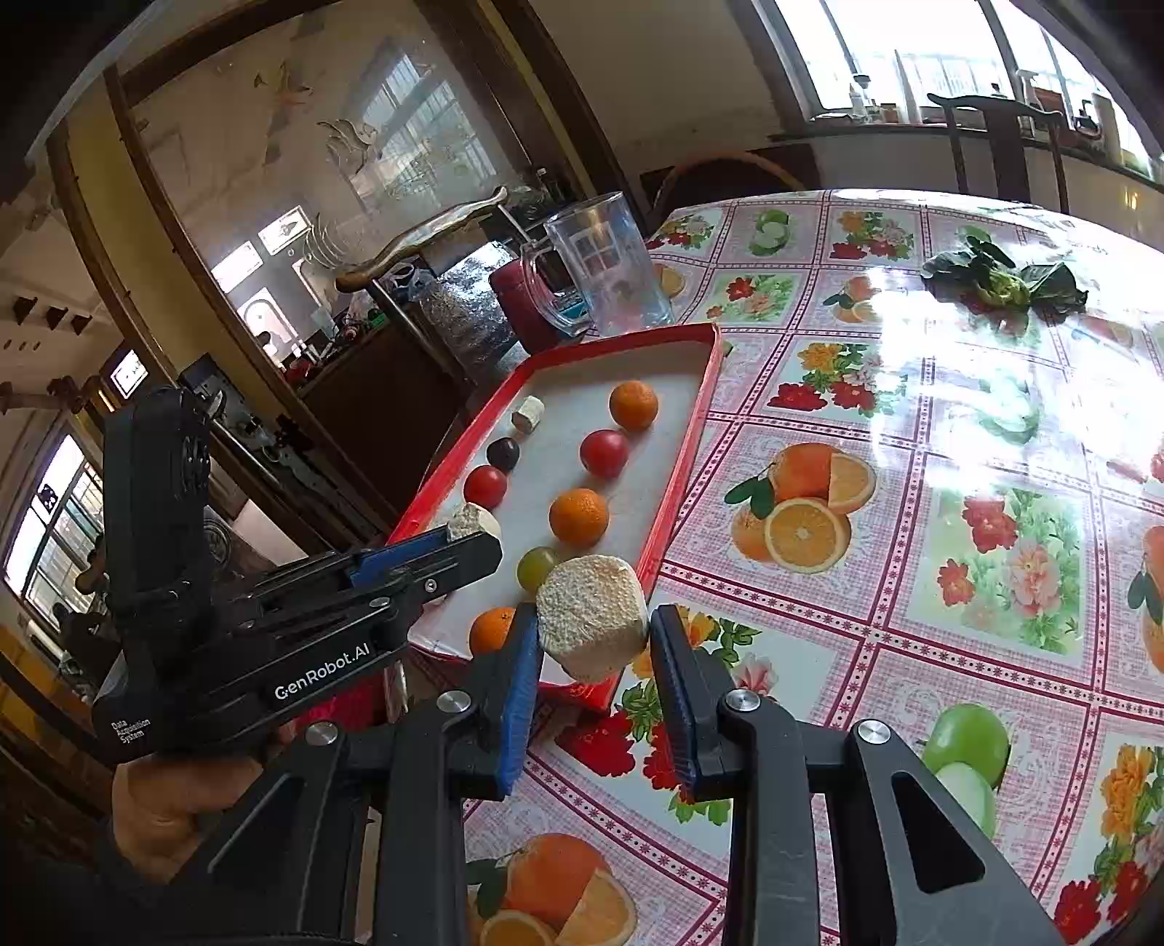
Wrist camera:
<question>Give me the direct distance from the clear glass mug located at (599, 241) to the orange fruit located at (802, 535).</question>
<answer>~30.1 cm</answer>
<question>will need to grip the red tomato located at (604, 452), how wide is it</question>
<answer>~3.1 cm</answer>
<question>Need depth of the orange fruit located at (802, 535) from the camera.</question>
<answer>~20.9 cm</answer>
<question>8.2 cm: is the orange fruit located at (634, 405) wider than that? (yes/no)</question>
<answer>no</answer>
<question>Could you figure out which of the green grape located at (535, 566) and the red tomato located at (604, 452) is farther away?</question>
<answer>the red tomato</answer>
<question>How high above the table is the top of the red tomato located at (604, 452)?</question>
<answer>~2.7 cm</answer>
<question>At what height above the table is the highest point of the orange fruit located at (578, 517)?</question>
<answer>~2.9 cm</answer>
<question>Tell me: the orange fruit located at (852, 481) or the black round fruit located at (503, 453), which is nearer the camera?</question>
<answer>the orange fruit</answer>
